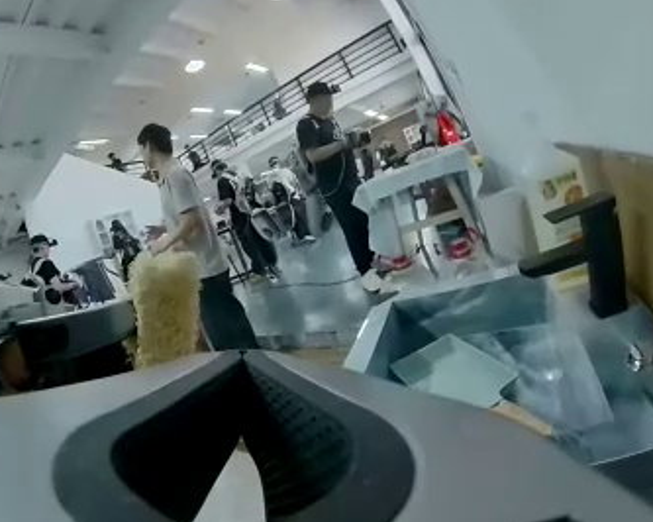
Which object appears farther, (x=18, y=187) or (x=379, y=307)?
(x=18, y=187)

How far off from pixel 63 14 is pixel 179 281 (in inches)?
95.62

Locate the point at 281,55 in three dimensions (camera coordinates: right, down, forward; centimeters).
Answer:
(-76.2, -426.9, 527.0)

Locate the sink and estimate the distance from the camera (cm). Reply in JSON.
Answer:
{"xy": [385, 338], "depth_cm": 65.5}

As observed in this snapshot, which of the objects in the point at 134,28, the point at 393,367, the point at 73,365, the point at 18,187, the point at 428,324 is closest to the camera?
the point at 73,365

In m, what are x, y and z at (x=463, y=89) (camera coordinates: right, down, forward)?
(0.945, -1.059, 1.730)

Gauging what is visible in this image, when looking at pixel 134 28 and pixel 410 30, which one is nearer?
pixel 134 28

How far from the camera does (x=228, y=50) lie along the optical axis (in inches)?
196.22

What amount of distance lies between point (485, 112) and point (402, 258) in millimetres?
911

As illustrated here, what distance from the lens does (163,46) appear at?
4181mm

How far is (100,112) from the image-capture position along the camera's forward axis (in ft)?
14.883

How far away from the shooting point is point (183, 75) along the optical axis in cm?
515.5

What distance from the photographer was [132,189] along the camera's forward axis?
15.142ft

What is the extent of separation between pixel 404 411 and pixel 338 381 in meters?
0.024

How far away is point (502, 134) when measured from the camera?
1269 millimetres

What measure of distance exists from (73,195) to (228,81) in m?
4.012

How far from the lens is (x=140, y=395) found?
0.066 meters

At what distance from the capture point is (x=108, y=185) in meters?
4.201
